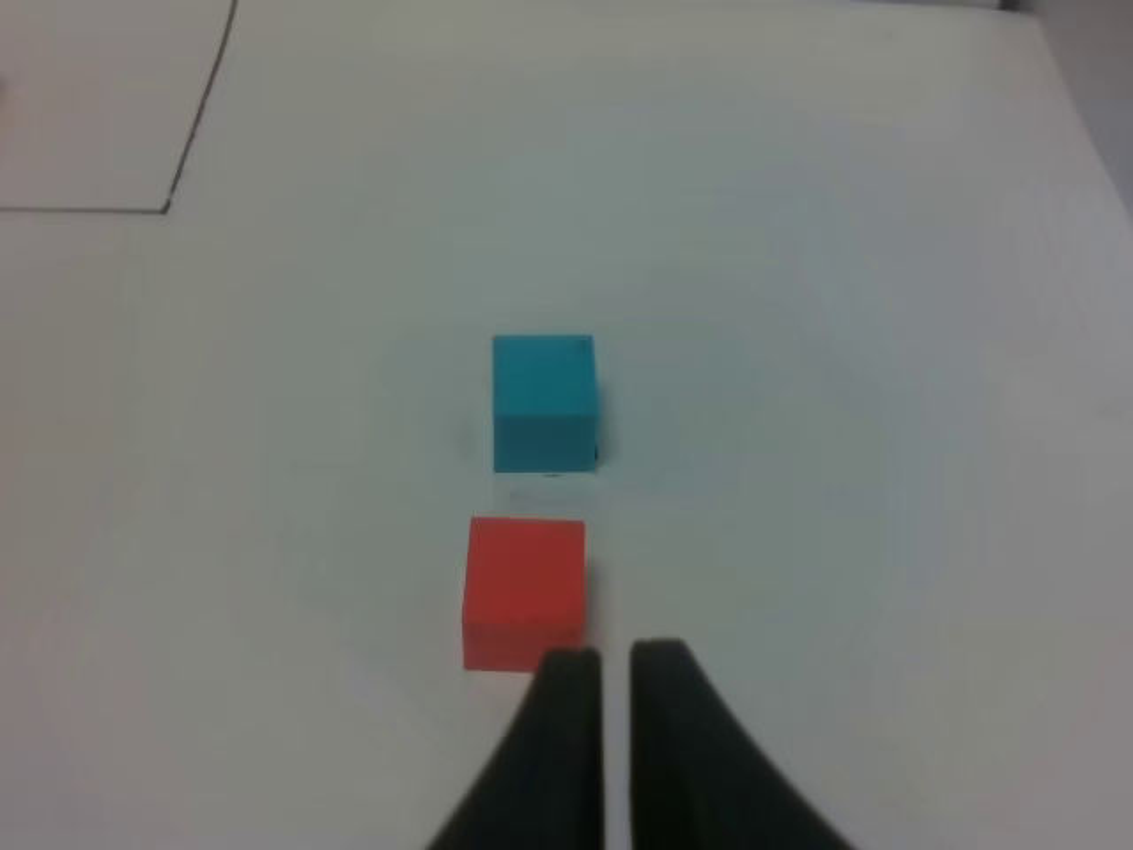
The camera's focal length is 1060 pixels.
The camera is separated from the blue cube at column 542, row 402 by 16 inches.
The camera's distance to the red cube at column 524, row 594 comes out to 14 inches.
